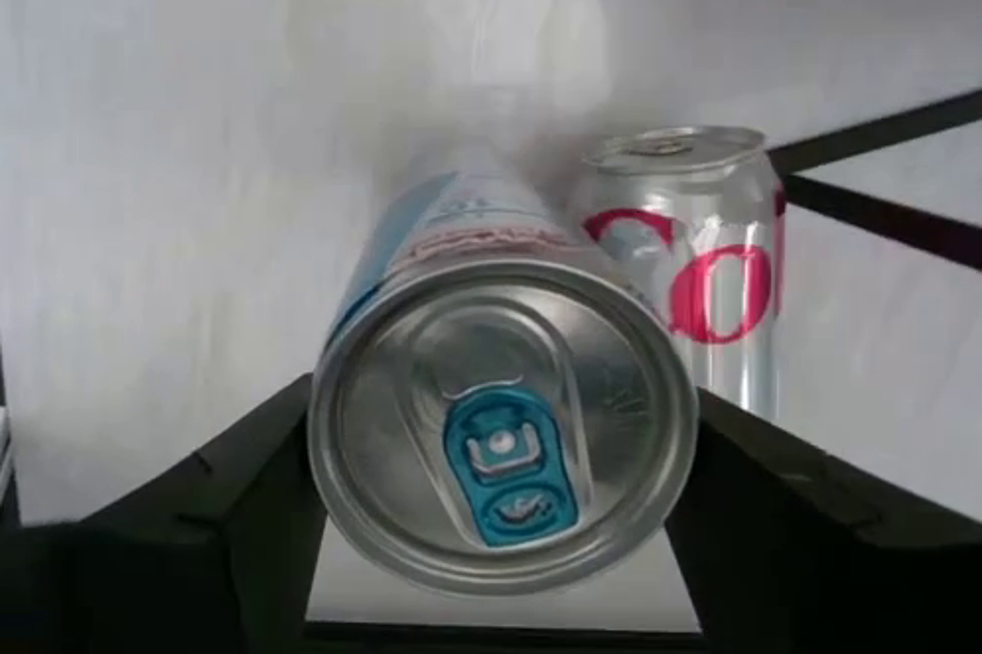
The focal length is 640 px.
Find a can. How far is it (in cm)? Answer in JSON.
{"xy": [503, 410], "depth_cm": 8.1}
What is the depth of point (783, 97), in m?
0.229
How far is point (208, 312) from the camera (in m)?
0.242
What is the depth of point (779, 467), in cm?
7.6
